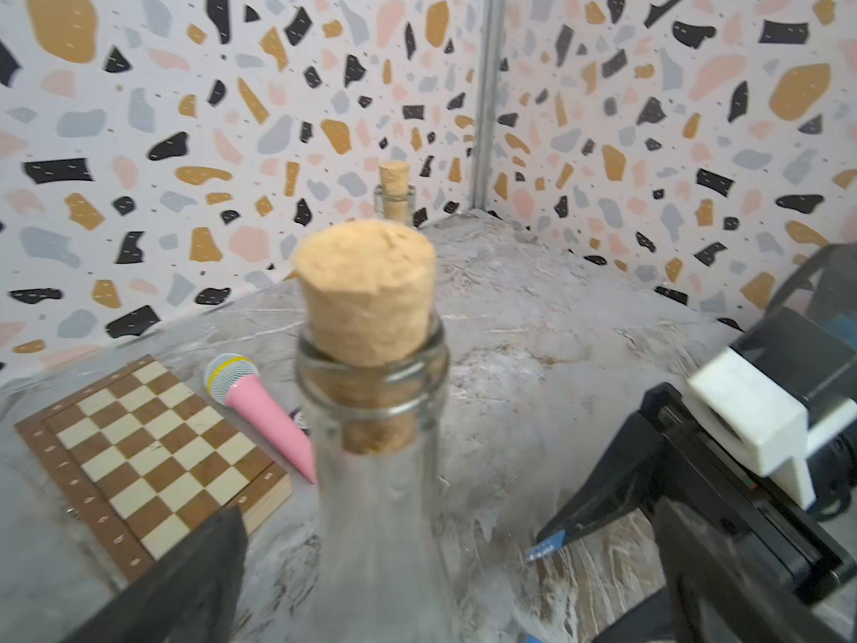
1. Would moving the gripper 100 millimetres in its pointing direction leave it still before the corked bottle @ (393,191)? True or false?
true
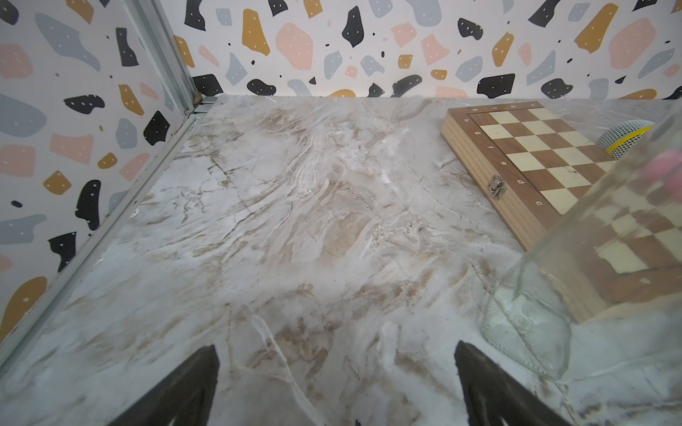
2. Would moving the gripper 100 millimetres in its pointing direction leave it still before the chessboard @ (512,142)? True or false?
true
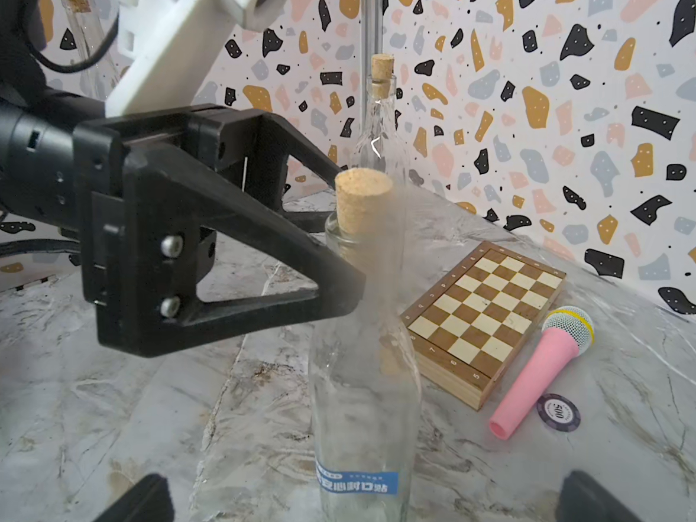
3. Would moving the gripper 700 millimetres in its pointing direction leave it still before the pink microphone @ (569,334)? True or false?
false
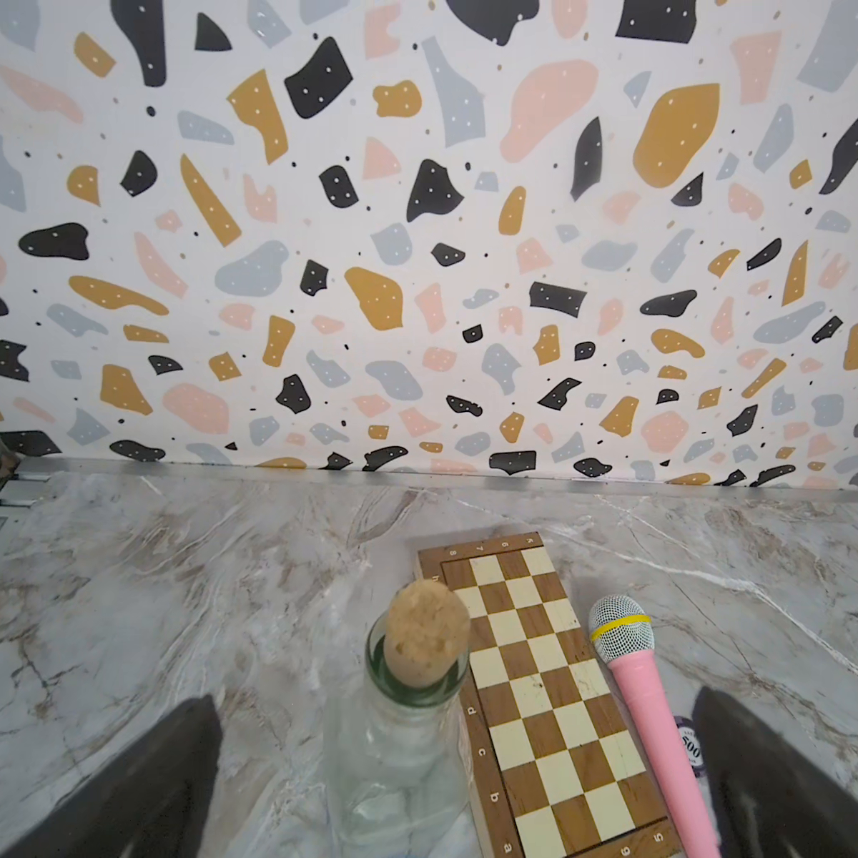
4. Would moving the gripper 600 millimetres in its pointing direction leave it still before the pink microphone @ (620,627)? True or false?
false
